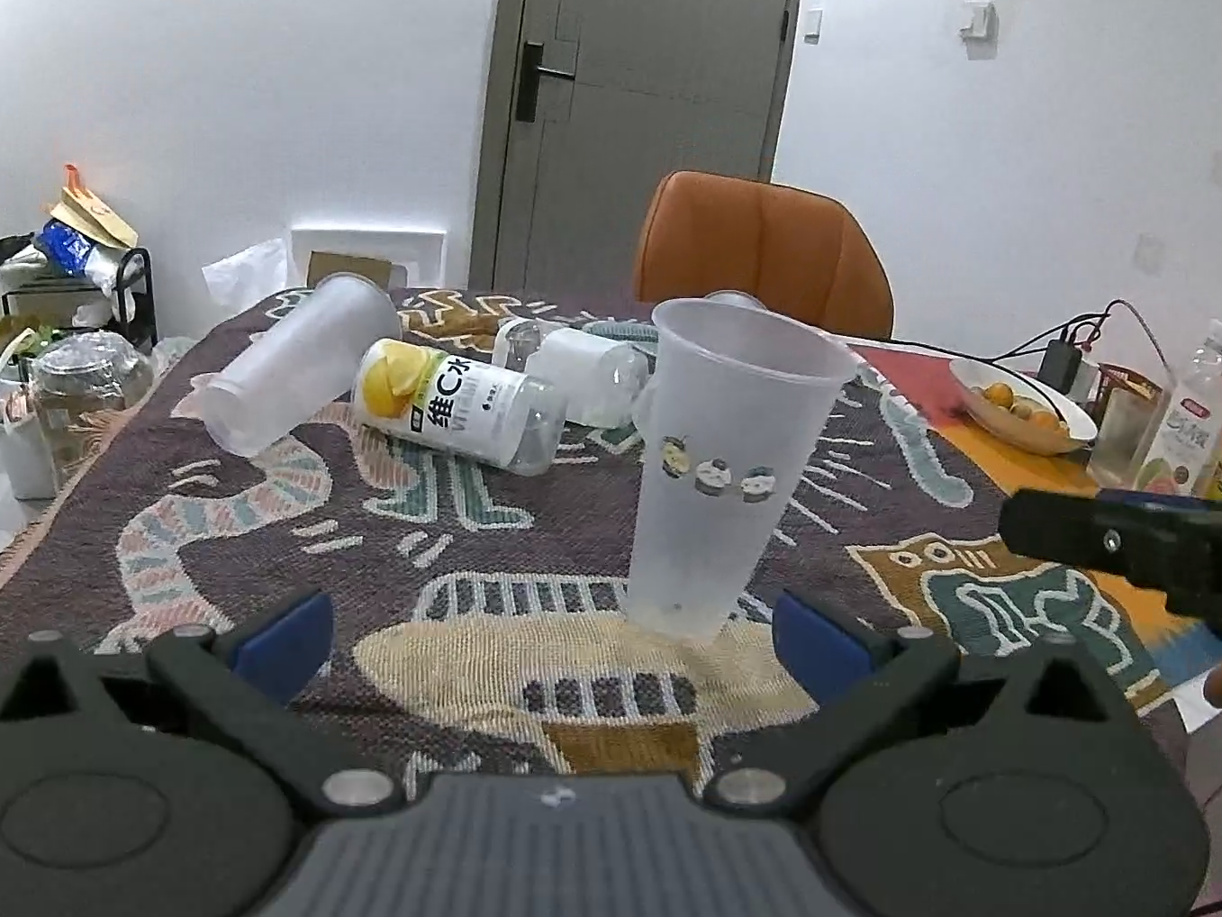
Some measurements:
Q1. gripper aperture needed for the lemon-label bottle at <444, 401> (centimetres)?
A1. About 5.7 cm.

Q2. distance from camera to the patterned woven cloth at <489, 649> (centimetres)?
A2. About 28.8 cm.

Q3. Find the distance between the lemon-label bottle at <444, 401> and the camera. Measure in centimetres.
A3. About 39.3 cm.

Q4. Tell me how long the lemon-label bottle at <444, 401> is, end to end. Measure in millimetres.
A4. About 131 mm.

